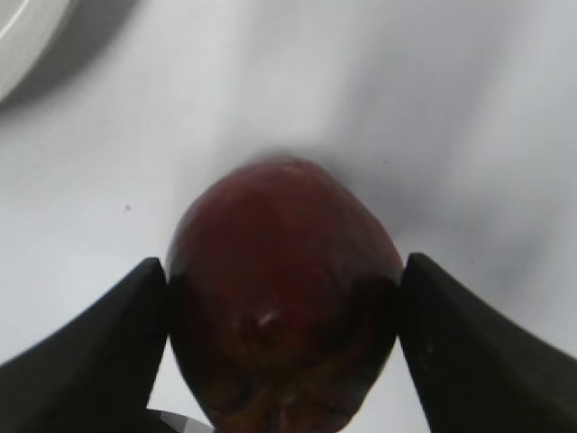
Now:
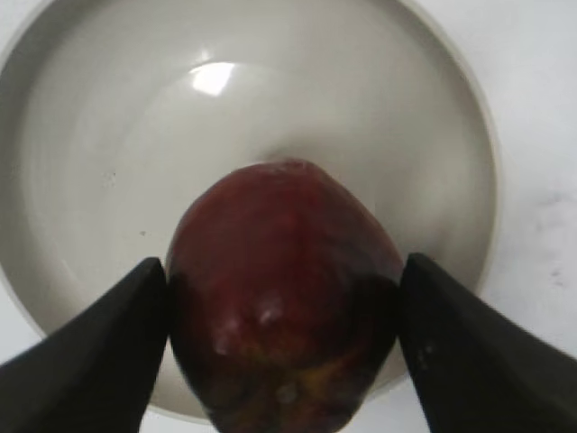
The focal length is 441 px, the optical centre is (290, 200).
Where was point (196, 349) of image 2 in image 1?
on the gripper
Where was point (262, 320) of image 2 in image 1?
moved
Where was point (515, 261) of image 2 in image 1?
out of view
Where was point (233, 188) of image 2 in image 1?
moved
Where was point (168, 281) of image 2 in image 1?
on the gripper
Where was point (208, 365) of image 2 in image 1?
on the gripper
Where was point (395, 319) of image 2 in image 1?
on the gripper
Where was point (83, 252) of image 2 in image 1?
out of view
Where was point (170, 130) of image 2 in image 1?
out of view
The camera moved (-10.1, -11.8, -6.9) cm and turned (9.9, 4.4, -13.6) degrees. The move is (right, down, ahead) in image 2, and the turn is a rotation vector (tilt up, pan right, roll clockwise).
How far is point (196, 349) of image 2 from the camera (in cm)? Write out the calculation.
In image 1: it moves with the camera, so can't triangulate
Estimated depth ~ 10.0 cm
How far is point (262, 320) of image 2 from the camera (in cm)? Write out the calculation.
In image 1: it moved, so can't triangulate
Estimated depth ~ 9.4 cm
